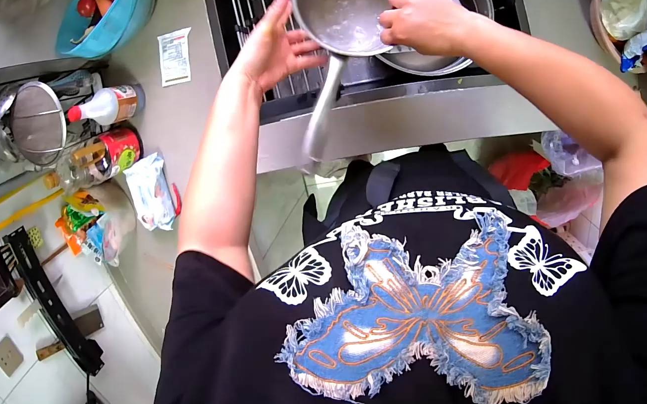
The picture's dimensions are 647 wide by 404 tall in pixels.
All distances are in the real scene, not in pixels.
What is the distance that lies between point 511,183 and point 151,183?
1.034 metres

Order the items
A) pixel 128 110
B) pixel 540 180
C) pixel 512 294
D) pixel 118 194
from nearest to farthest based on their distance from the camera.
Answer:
pixel 512 294, pixel 128 110, pixel 118 194, pixel 540 180

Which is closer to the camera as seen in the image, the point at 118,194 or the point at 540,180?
the point at 118,194

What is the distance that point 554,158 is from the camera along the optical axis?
58.6 centimetres

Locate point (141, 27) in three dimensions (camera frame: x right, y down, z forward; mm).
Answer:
(-444, -423, 554)

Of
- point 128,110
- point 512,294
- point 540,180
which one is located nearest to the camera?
point 512,294

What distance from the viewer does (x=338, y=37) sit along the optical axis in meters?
0.429

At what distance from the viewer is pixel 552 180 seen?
88.9 centimetres

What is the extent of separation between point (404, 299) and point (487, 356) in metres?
0.070

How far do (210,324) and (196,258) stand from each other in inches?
4.12

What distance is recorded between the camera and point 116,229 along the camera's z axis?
69.8cm

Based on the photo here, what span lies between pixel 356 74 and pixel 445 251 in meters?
0.810

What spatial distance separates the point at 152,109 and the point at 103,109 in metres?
0.157

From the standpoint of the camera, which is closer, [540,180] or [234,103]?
[234,103]

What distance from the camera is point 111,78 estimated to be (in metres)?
0.643

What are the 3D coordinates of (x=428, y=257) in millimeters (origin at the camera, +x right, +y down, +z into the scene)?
(75, 40, 208)

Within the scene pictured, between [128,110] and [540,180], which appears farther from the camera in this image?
[540,180]

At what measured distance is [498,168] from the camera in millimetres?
1049

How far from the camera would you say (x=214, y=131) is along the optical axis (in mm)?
354

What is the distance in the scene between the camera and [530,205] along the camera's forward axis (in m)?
0.747

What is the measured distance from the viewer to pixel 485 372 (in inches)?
5.70

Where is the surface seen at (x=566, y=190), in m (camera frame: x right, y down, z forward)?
(0.912, -0.045, 0.881)

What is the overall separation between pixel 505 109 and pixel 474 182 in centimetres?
26.6
